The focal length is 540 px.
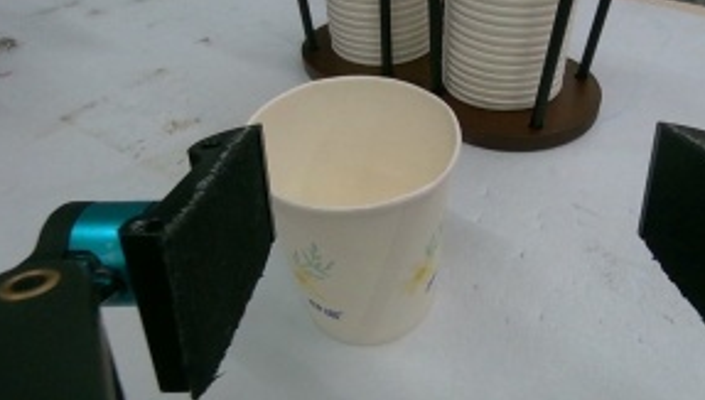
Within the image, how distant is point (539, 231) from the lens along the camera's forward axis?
0.238 meters

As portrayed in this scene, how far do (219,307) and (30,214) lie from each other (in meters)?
0.241

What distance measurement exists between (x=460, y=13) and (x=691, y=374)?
196mm

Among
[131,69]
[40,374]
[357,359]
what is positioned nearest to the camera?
[40,374]

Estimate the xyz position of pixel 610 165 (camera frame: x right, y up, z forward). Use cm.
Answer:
(13.5, 1.8, 26.6)

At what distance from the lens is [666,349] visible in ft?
0.616

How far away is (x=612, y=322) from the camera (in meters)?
0.199

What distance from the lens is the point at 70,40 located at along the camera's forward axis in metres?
0.435

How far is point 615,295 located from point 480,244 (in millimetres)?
60

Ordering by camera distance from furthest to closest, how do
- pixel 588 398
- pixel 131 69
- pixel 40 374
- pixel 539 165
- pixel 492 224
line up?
pixel 131 69 → pixel 539 165 → pixel 492 224 → pixel 588 398 → pixel 40 374

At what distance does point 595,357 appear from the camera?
0.189 m

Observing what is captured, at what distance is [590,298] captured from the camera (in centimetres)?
20.8

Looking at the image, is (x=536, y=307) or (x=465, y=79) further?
(x=465, y=79)

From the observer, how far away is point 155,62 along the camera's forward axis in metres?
0.396

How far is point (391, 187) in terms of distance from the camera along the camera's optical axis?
211 mm

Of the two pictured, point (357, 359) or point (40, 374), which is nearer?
point (40, 374)

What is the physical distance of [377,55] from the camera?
1.103ft

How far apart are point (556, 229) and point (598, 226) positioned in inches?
0.77

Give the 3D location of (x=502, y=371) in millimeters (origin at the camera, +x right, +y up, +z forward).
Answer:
(55, -62, 190)

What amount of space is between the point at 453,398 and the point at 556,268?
7.5 cm

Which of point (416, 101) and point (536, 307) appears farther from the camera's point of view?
point (536, 307)

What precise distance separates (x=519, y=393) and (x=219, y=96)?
0.258m

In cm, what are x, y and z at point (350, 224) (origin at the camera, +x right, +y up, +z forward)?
(0.0, -0.7, 15.2)
